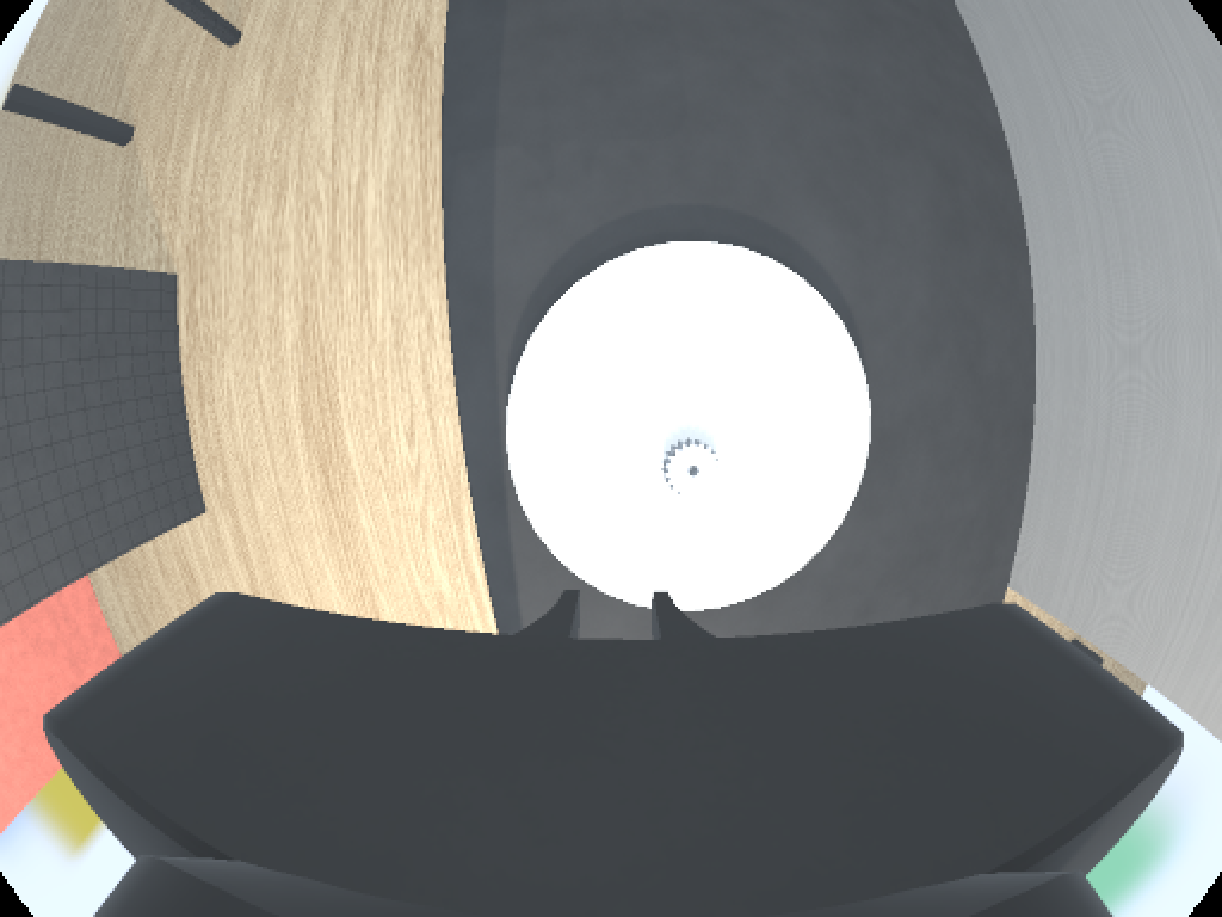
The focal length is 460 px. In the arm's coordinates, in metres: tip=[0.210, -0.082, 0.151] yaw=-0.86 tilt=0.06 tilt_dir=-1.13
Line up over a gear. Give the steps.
Gear: at (681, 469)
Going straight down, the gripper lands at: (600, 432)
Error right in the image ≈ 0.055 m
Error up in the image ≈ -0.021 m
Image right, in the arm's axes = (cos(yaw), sin(yaw)) = (cos(-0.86), sin(-0.86)) = (0.652, -0.758)
Image up, in the arm's axes = (-sin(yaw), cos(yaw)) = (0.758, 0.652)
Move = error right * image right + error up * image up = 0.055 * (0.652, -0.758) + (-0.021) * (0.758, 0.652) = (0.020, -0.055) m
Goal = tip + move = (0.210, -0.082) + (0.020, -0.055) = (0.230, -0.137) m
Length of the move = sqrt(0.020^2 + (-0.055)^2) = 0.059 m
Lined up already (within 0.02 m)? 0.059 >= 0.02, so no
